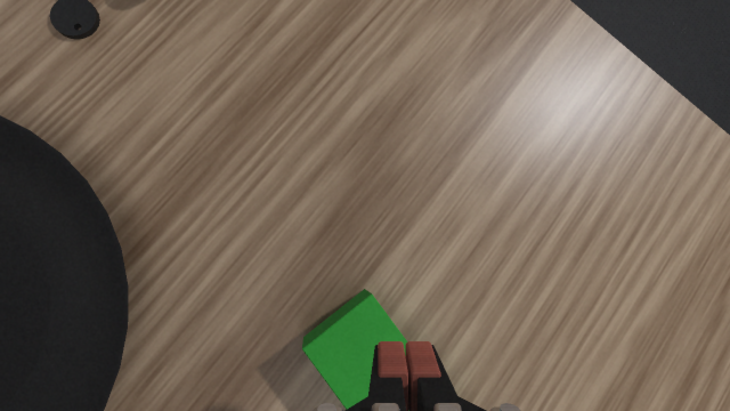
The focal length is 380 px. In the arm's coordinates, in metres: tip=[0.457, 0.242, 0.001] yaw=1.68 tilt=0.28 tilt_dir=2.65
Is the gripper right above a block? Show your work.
Block: pixel (350, 346)
Where the gripper would land: (378, 333)
Error right in the image ≈ -0.014 m
Error up in the image ≈ -0.006 m
Image right, in the arm's axes = (cos(yaw), sin(yaw)) = (cos(1.68), sin(1.68)) = (-0.109, 0.994)
Image up, in the arm's axes = (-sin(yaw), cos(yaw)) = (-0.994, -0.109)
Move = error right × image right + error up × image up = -0.014 × (-0.109, 0.994) + (-0.006) × (-0.994, -0.109) = (0.007, -0.013) m
Target = tip + move = (0.457, 0.242) + (0.007, -0.013) = (0.464, 0.229) m
Distance to move = √(0.007² + (-0.013)²) = 0.015 m
Lined up (within 0.02 m)? 0.015 < 0.02, so yes
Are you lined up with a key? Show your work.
Key: pixel (74, 18)
Where the gripper would land: (378, 333)
Error right in the image ≈ -0.165 m
Error up in the image ≈ 0.170 m
Image right, in the arm's axes = (cos(yaw), sin(yaw)) = (cos(1.68), sin(1.68)) = (-0.109, 0.994)
Image up, in the arm's axes = (-sin(yaw), cos(yaw)) = (-0.994, -0.109)
Move = error right × image right + error up × image up = -0.165 × (-0.109, 0.994) + 0.170 × (-0.994, -0.109) = (-0.151, -0.183) m
Target = tip + move = (0.457, 0.242) + (-0.151, -0.183) = (0.306, 0.059) m
Distance to move = √((-0.151)² + (-0.183)²) = 0.237 m
Lined up (within 0.02 m)? 0.237 ≥ 0.02, so no
